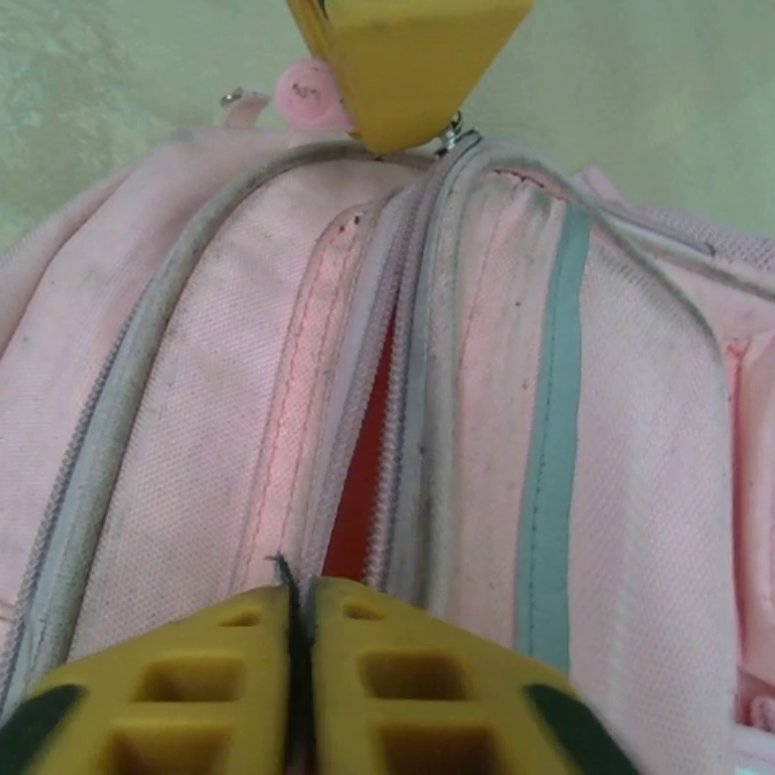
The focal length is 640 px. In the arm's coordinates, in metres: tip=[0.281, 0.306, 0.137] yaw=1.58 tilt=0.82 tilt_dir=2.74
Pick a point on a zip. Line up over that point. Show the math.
Zip: at (294, 594)
Where the gripper would land: (154, 580)
Offset right in the image ≈ -0.005 m (measured in the arm's xy plane; from this camera angle, the point appears right of the landing spot)
Offset up in the image ≈ 0.003 m
Image right, in the arm's axes = (cos(yaw), sin(yaw)) = (cos(1.58), sin(1.58)) = (-0.009, 1.000)
Image up, in the arm's axes = (-sin(yaw), cos(yaw)) = (-1.000, -0.009)
Move = offset right · image right + offset up · image up = -0.005 · (-0.009, 1.000) + 0.003 · (-1.000, -0.009) = (-0.003, -0.005) m
Target = tip + move = (0.281, 0.306) + (-0.003, -0.005) = (0.278, 0.301) m
Length of the move = √((-0.003)² + (-0.005)²) = 0.006 m
Lined up before moving (within 0.02 m)? 0.006 < 0.02, so yes
